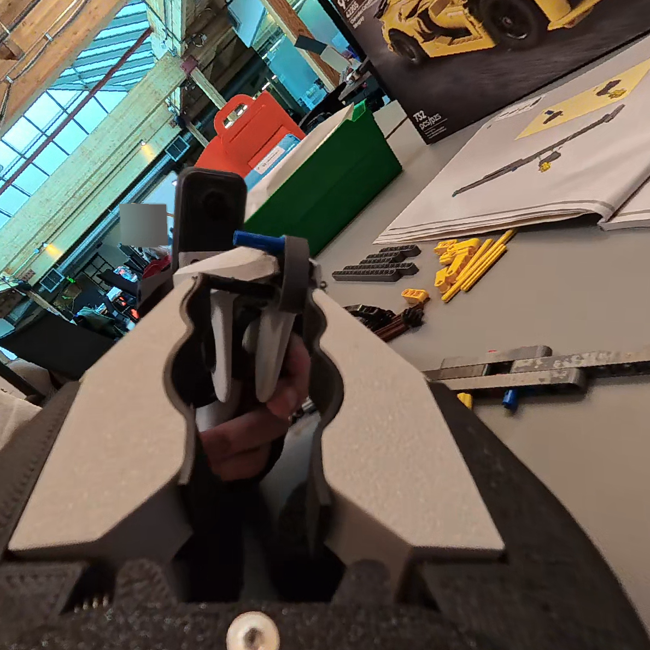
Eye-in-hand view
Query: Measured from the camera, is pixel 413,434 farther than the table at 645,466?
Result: no
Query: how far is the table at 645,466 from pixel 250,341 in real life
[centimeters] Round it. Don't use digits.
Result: fifteen centimetres
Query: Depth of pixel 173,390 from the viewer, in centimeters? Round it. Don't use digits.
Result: nine centimetres
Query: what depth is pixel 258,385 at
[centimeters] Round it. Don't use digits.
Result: twenty centimetres
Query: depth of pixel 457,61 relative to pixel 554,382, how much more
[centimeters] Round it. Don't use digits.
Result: thirty-one centimetres
